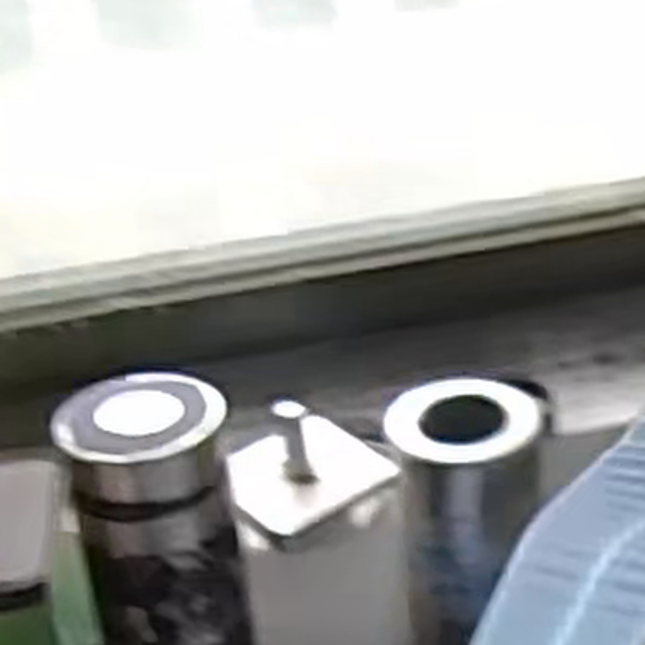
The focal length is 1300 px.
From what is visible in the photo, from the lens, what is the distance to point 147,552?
1.711 ft

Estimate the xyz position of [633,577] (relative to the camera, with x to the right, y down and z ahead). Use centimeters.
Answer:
(8.3, 6.8, 33.9)

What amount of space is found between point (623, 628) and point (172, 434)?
0.687ft

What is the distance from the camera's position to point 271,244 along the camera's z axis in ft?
2.54

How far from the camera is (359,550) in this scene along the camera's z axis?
59.7 centimetres

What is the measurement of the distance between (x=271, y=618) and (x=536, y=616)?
24.0 cm

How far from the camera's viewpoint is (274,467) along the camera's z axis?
0.59 m

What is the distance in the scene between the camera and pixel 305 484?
23.12 inches

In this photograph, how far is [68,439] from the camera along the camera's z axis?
0.51 m

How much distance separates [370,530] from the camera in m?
0.60

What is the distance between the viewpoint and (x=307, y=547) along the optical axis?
0.58 meters

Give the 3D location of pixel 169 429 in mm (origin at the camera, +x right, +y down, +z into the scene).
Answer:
(-59, 42, 512)

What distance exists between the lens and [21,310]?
0.73 m

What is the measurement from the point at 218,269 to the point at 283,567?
0.773 feet

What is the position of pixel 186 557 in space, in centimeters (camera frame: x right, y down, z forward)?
(-5.3, 9.3, 52.0)

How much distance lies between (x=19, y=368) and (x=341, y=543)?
0.765 feet
